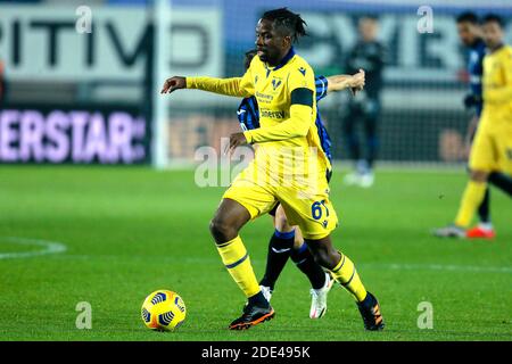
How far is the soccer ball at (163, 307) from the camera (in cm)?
1469.5
